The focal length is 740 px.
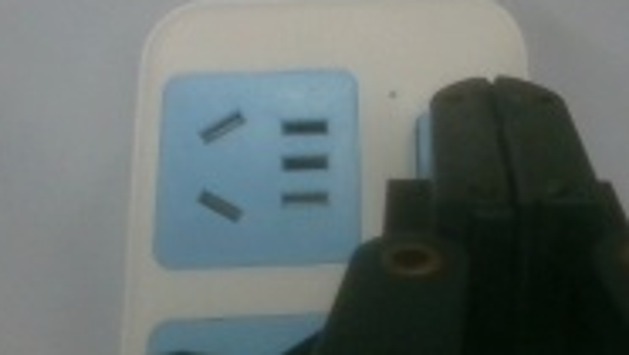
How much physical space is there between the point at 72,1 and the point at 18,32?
0.044 feet

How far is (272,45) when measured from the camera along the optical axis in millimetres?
136

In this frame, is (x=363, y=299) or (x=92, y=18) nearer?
(x=363, y=299)

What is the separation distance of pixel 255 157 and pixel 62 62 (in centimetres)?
6.4

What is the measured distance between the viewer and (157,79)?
137 millimetres

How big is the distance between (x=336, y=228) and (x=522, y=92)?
4.3cm

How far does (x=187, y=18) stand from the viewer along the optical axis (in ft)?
0.46

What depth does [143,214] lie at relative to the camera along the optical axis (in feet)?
0.43

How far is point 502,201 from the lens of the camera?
0.08m

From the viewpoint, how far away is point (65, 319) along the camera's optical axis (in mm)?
160

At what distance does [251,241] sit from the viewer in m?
0.13

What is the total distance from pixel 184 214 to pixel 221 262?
10 mm

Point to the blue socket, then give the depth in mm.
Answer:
[255,170], 132 mm

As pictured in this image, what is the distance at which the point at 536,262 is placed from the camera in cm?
7.8

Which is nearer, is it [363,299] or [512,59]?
[363,299]

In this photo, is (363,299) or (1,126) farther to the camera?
(1,126)

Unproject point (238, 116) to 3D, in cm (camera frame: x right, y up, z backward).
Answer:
(-1.3, 1.1, -13.4)

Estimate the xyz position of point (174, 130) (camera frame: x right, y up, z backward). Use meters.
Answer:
(-0.024, 0.009, -0.134)
